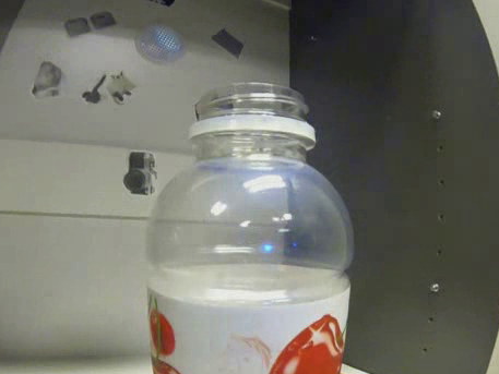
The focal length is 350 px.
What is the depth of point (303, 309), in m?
0.084
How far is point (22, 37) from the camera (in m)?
0.275
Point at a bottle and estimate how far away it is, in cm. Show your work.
Position in the image: (251, 221)
Edge pixels: (149, 308), (346, 308)
Size in pixels = 346 − 149 = 197 px
Actual size ≈ 5.5 cm
Depth = focal length × actual size ÷ size in pixels = 350 × 5.5 ÷ 197 = 9.8 cm
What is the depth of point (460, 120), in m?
0.233
